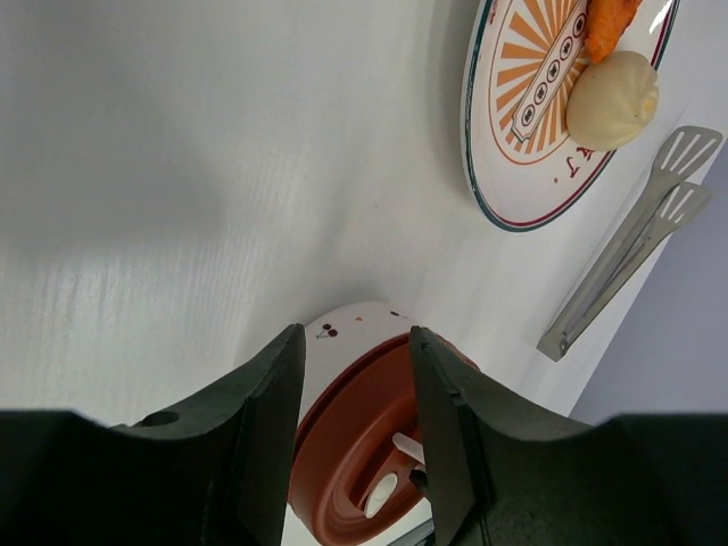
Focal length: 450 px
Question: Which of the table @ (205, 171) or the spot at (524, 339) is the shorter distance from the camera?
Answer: The table @ (205, 171).

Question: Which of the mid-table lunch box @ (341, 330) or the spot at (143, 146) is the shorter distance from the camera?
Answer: The spot at (143, 146).

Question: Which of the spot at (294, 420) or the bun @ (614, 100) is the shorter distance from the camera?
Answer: The spot at (294, 420).

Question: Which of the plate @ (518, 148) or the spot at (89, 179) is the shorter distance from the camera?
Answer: The spot at (89, 179).

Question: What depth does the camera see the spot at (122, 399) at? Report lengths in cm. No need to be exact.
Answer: Approximately 18 cm.

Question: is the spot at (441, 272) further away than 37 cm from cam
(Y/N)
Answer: N

